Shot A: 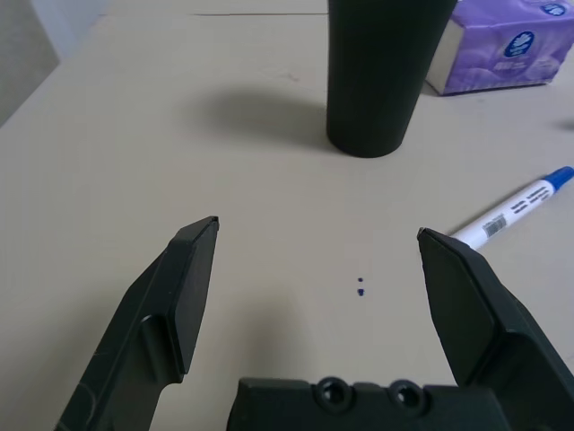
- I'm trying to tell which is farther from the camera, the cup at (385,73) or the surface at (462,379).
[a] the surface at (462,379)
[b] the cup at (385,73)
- b
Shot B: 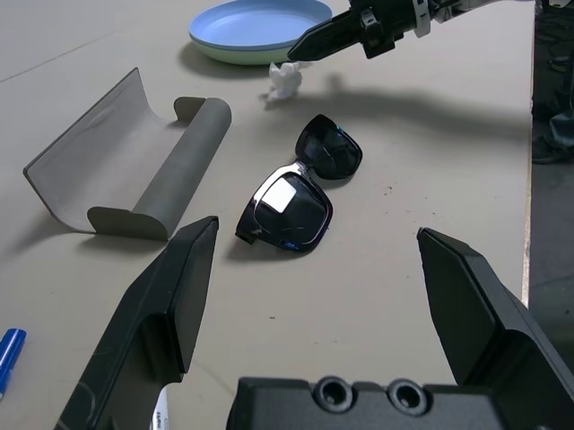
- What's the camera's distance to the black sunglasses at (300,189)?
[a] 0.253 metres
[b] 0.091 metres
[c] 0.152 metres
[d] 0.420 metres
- a
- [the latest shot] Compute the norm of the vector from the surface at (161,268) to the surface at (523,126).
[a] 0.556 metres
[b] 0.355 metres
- b
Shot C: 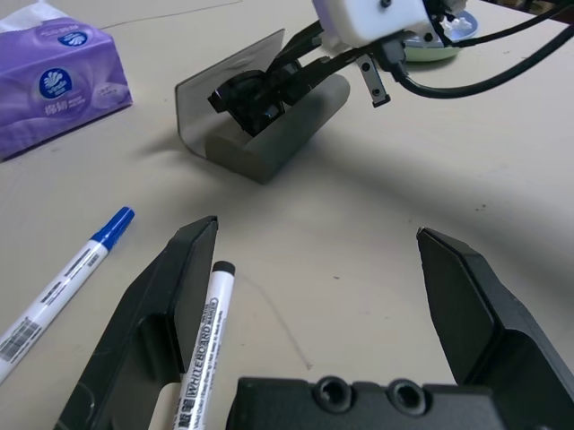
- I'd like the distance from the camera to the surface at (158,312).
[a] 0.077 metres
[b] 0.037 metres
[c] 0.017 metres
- a
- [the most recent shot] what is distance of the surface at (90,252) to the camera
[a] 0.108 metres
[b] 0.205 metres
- b
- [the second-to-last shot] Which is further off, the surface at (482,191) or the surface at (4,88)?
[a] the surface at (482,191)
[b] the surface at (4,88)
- b
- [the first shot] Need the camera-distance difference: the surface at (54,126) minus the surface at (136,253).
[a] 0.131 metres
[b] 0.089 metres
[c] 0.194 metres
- b
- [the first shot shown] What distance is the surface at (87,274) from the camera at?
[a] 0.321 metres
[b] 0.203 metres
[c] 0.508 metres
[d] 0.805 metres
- b
